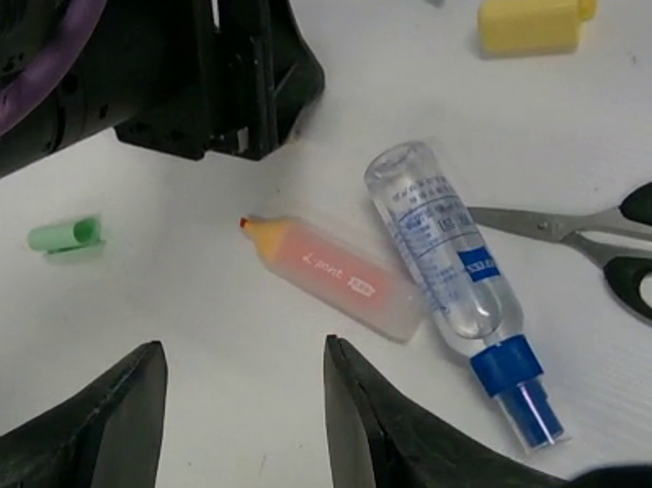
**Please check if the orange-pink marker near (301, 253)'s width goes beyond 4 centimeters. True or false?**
false

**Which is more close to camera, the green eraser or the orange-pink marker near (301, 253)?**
the orange-pink marker

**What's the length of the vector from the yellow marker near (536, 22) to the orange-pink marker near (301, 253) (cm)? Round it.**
14 centimeters

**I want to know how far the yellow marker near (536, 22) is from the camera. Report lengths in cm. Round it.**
26 centimeters

